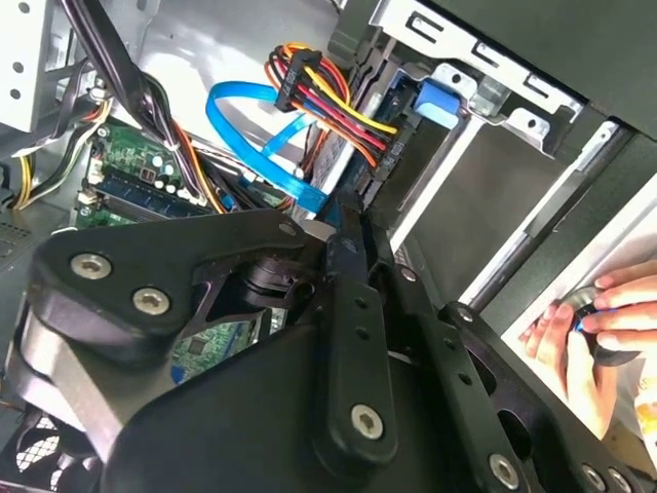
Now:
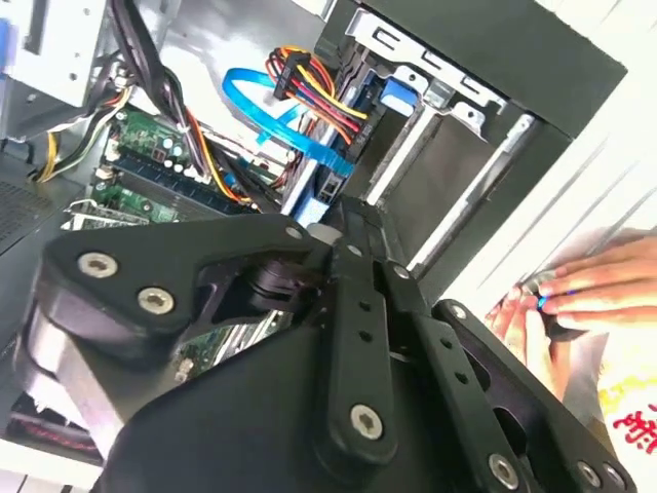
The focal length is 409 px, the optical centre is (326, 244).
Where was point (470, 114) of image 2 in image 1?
[531, 123]
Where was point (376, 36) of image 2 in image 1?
[411, 25]
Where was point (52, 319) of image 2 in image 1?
on the gripper
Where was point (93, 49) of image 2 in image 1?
[38, 59]
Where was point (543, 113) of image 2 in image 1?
[633, 120]
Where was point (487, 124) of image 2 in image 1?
[552, 136]
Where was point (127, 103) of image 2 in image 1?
[110, 117]
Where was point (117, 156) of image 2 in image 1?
[100, 178]
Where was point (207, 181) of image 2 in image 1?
[204, 203]
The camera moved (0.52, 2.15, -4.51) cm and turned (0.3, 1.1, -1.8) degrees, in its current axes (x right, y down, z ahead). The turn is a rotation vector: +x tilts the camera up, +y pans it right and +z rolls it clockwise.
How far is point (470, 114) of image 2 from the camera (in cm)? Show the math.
In image 1: (531, 123)
Lens distortion: small
Without the rotation = (531, 123) rotated by (-0.3, -1.1, 1.8) degrees = (525, 133)
Parallax in x = 525 - 470 = 55 px
Pixels from centre = 525 - 326 = 199 px
Depth = (focal length · move right - pixels from centre · move ahead) / parallax = (409 · 0.52 - 199 · (-4.51)) / 55 = (212.68 - (-897.49)) / 55 = 1110.17 / 55 = 20.2 cm
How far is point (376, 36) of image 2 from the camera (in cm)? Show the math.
In image 1: (411, 25)
Lens distortion: small
Without the rotation = (411, 25) rotated by (-0.3, -1.1, 1.8) degrees = (409, 31)
Parallax in x = 409 - 376 = 33 px
Pixels from centre = 409 - 326 = 83 px
Depth = (focal length · move right - pixels from centre · move ahead) / parallax = (409 · 0.52 - 83 · (-4.51)) / 33 = (212.68 - (-374.33)) / 33 = 587.01 / 33 = 17.8 cm
